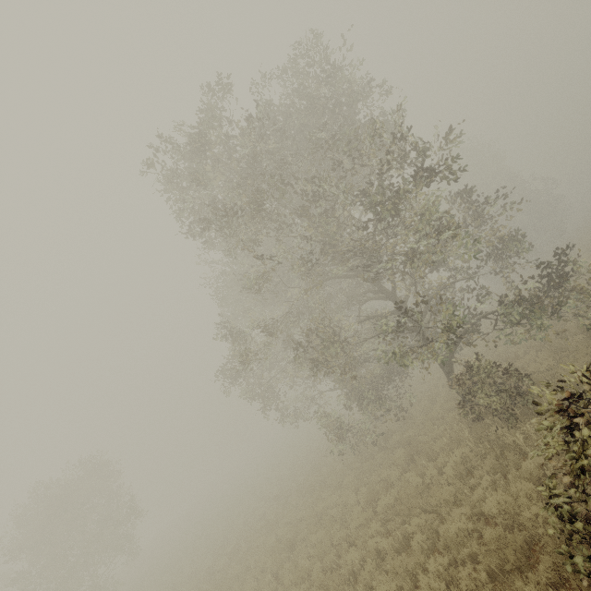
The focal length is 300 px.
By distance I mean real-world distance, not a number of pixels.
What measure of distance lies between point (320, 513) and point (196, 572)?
10605 mm

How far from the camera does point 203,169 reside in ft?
38.1

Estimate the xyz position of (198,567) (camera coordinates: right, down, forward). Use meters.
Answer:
(-5.99, 16.71, 18.16)

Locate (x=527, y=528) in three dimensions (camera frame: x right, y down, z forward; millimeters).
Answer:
(5127, 5147, 6523)

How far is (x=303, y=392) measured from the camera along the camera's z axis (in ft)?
69.3

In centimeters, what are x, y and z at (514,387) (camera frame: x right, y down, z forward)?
(754, 316, 1016)

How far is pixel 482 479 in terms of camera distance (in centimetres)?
828

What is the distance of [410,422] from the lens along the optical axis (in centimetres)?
1592

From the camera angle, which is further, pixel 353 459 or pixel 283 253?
pixel 353 459

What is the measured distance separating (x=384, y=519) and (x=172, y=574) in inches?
742

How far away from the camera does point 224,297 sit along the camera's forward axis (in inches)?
813

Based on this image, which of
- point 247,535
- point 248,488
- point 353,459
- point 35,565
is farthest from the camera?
point 248,488

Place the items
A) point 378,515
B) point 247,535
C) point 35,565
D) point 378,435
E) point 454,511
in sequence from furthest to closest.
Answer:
point 35,565 → point 247,535 → point 378,435 → point 378,515 → point 454,511

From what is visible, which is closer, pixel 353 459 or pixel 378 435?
pixel 378 435

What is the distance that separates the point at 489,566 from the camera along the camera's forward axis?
6094 mm

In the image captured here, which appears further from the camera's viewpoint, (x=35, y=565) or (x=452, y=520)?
(x=35, y=565)

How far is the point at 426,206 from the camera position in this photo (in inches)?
341

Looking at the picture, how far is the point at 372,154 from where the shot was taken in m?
8.84

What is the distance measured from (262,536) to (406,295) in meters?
14.4

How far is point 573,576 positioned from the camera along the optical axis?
186 inches
